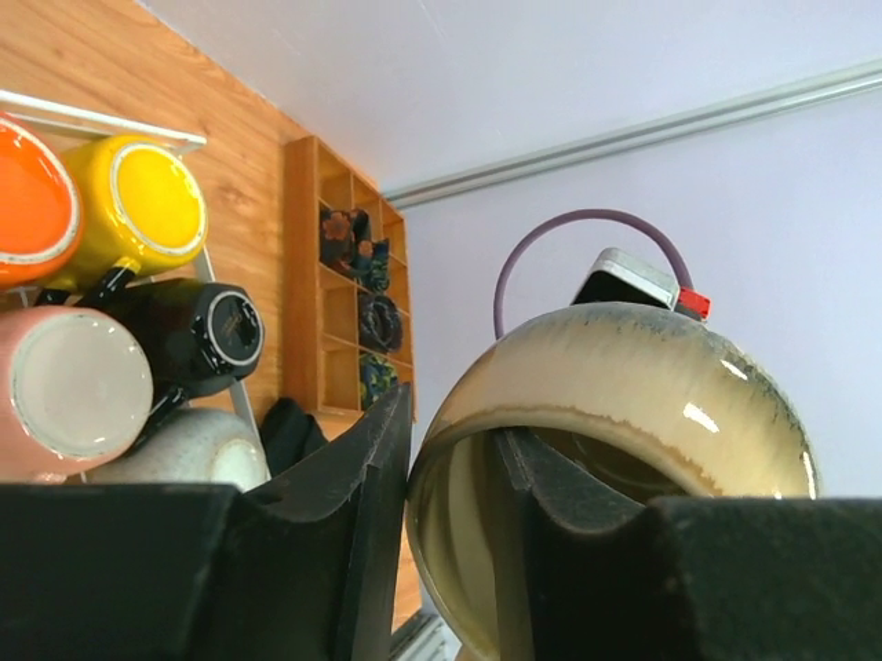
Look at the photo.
How far in front of the tool tip does the cup seen at 75,384 sit along the tool axis, ignoring sideways offset? Report lengths in centimetres. 5.7 centimeters from the fingertips.
Estimate depth: the glossy beige stoneware mug seen at 638,393. Report lengths in centimetres. 10.4 centimeters or so.
How much left-right adjustment before the fingers are lined up with the glossy beige stoneware mug seen at 638,393? Report lengths in centimetres. 3.8 centimeters to the right or so.
Does the cup seen at 75,384 sit on the left-hand side of the gripper in this picture? Write 1 for yes and 0 for no. 1
